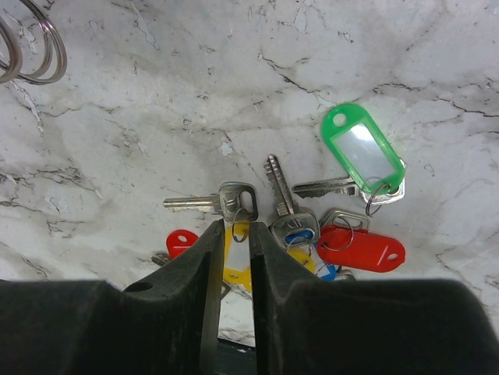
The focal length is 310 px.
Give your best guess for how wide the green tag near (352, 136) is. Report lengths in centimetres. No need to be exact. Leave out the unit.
2

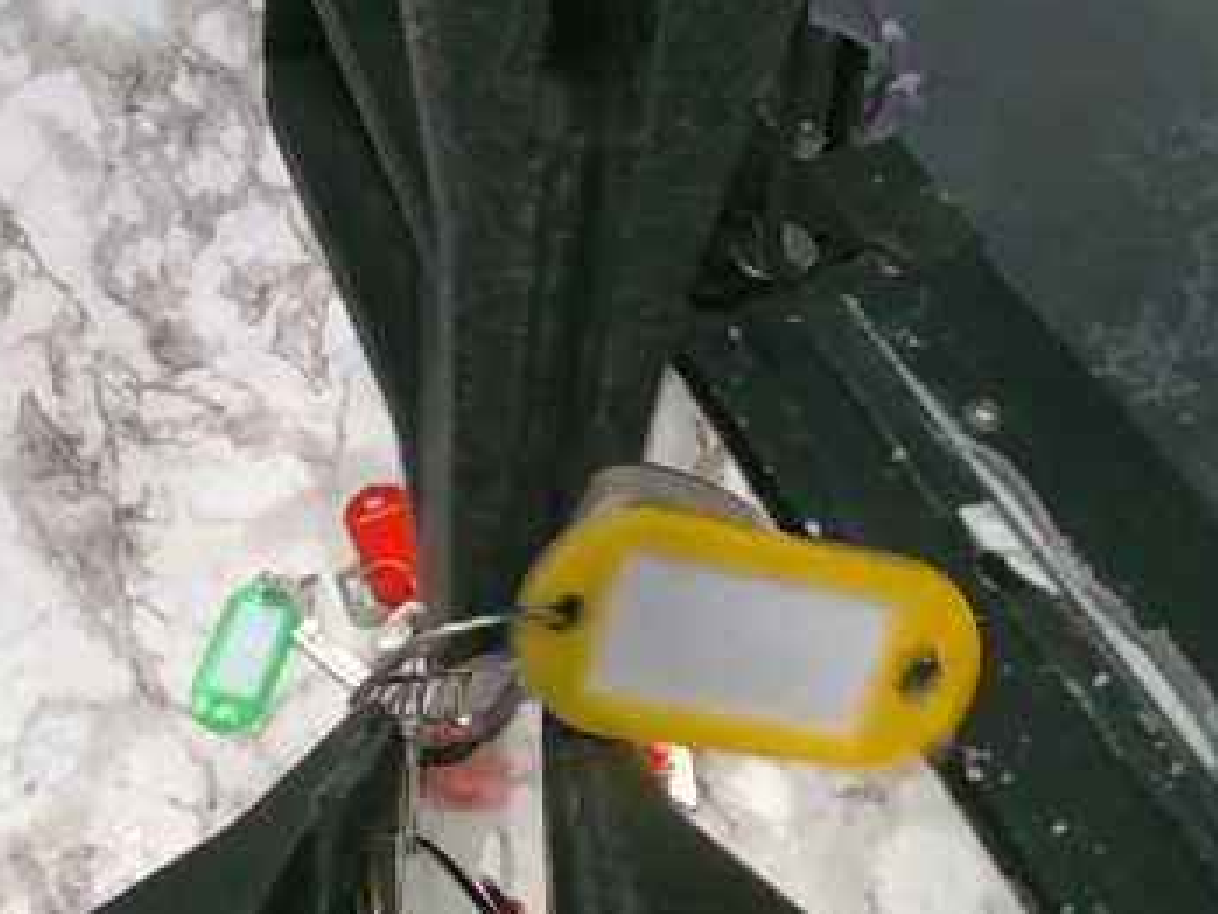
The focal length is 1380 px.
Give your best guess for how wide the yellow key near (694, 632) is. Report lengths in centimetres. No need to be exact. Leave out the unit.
2

